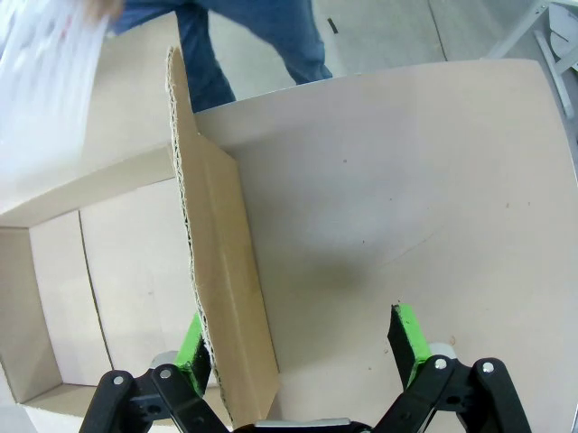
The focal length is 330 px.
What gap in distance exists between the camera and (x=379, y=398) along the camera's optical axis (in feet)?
1.045

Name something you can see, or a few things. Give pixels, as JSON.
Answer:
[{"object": "basket", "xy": [45, 80]}]

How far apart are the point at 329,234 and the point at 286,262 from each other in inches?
2.06

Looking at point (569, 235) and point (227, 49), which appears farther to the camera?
point (227, 49)

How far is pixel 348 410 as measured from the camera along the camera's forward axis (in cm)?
32.2

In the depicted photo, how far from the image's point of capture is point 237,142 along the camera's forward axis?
34.6cm

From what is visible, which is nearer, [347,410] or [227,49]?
[347,410]

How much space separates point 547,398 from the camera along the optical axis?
0.286 meters

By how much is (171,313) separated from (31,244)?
0.265m

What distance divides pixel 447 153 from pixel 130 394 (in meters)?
0.345

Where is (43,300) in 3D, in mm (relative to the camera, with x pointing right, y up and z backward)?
(-363, -115, -377)

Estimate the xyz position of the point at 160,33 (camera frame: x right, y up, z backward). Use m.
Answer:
(-0.117, 0.171, -0.245)

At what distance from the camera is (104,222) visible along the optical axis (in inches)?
14.32

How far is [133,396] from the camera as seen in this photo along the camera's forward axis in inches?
3.51

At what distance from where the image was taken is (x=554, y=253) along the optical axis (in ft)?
0.971

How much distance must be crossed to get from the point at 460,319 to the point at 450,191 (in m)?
0.139

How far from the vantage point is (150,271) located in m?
0.353
